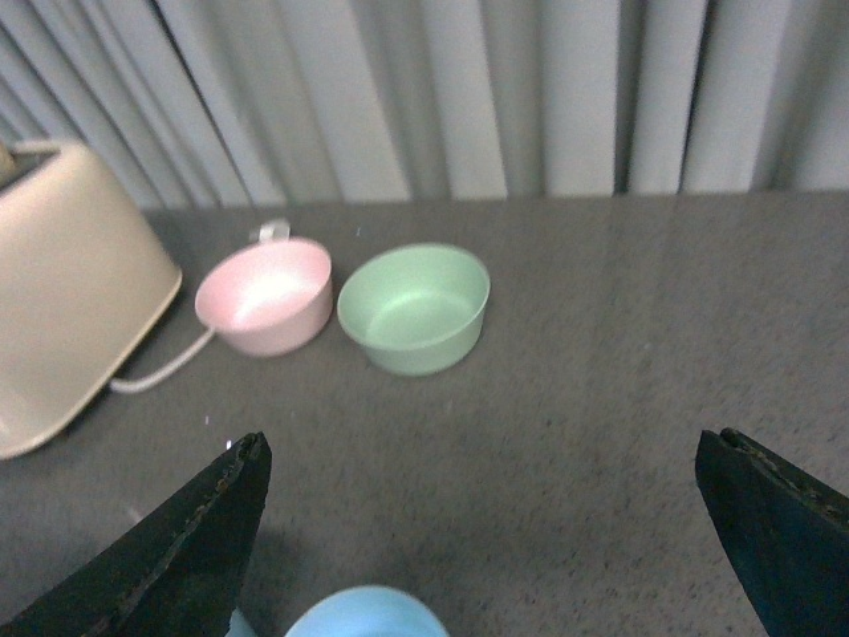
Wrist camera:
**Question:** how far ahead along the gripper direction is the blue cup at (365,615)
(in centimetres) Leave out the unit.
**Answer:** 5.5

**Question:** Is it an upward or downward move in the gripper's image to point at the blue cup at (365,615)?
**Answer:** down

**Question:** Whether the blue cup at (365,615) is to the gripper's right. Write 1 for yes and 0 for no.
**Answer:** 0

